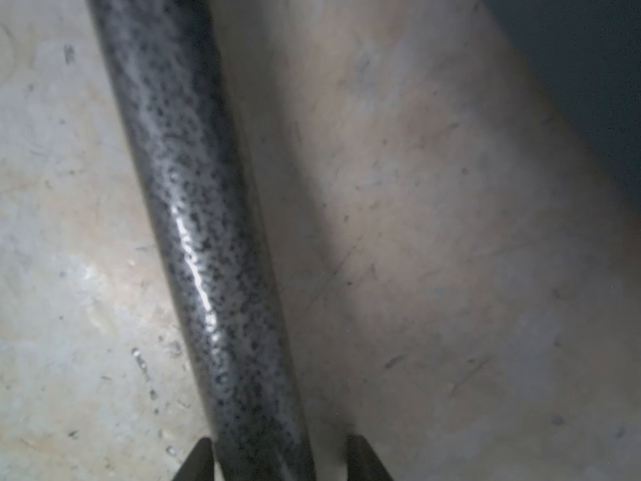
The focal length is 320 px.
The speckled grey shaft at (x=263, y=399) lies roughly 1.3 inches from the fingertips.
